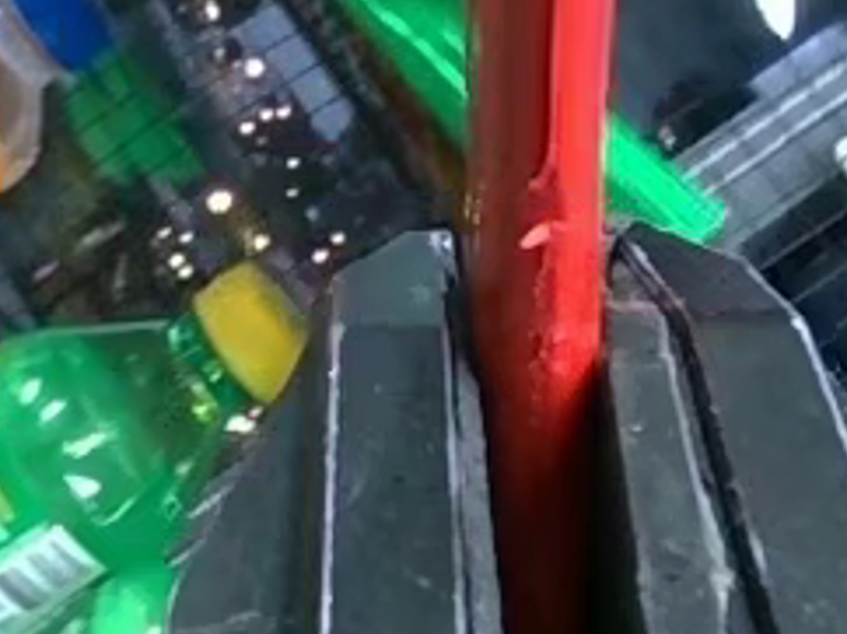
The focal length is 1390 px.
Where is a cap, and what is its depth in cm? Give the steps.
Pixel: (253, 324)
Edges: (224, 358), (286, 296)
Size in pixels = √((286 − 224)² + (358 − 296)²) = 88 px
True size ≈ 1.9 cm
Distance from the camera = focal length × true size ÷ size in pixels = 1390 × 1.9 ÷ 88 = 30.0 cm
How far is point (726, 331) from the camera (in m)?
0.08
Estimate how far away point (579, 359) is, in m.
0.07
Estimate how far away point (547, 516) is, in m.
0.07
